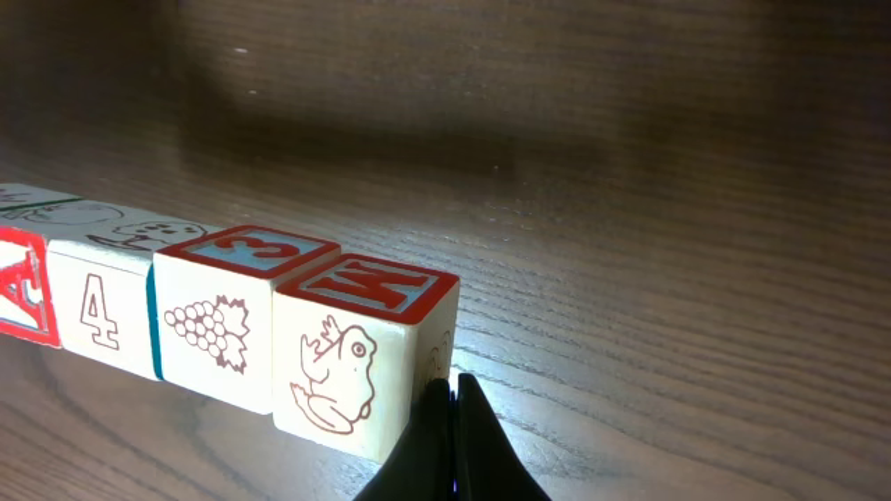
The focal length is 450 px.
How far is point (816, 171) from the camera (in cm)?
14.6
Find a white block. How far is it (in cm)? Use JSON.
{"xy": [366, 312], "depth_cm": 8.0}
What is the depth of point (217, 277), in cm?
8.8
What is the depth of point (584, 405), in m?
0.171
